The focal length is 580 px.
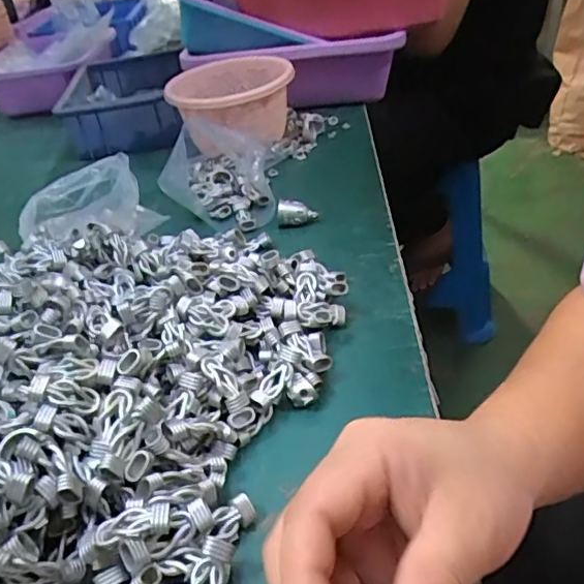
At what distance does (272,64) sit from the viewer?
26.70 inches

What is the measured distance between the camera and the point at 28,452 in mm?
281

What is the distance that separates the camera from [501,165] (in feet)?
5.957

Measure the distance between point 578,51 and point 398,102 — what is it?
1.186m

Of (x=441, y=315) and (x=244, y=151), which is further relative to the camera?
(x=441, y=315)

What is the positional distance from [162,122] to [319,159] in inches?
8.40

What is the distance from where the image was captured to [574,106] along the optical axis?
182.3 cm

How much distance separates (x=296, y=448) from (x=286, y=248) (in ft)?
0.768

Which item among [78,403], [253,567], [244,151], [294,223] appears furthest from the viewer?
[244,151]

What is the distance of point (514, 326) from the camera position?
1424mm

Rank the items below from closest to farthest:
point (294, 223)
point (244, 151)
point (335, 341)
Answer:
point (335, 341) → point (294, 223) → point (244, 151)

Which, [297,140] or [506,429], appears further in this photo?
[297,140]

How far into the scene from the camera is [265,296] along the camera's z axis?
419 mm

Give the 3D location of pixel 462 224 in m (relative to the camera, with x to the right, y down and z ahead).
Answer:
(0.365, -0.144, 1.240)

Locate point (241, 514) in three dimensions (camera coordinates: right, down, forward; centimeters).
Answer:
(-2.6, 11.4, 29.6)

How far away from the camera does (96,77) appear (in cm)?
88.4

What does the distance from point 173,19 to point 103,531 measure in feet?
2.535

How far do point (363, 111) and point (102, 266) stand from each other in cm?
43.0

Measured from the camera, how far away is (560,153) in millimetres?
1928

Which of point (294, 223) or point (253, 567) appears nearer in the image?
point (253, 567)

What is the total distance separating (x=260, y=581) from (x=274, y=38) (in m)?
0.589

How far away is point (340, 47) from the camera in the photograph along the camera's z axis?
0.676 meters

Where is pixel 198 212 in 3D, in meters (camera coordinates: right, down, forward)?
(-0.094, -0.081, 0.585)
